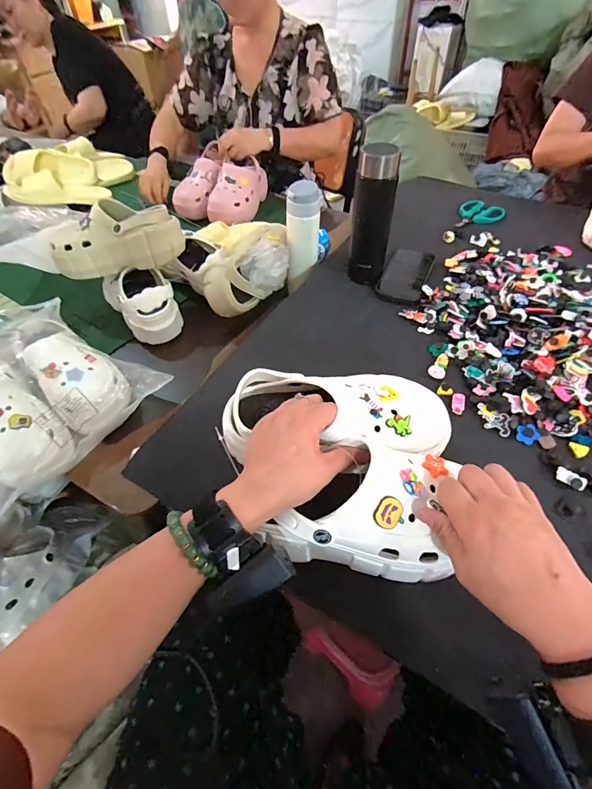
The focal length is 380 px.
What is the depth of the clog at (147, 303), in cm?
75.5
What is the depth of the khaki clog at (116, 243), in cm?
72.2
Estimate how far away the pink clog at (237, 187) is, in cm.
105.4
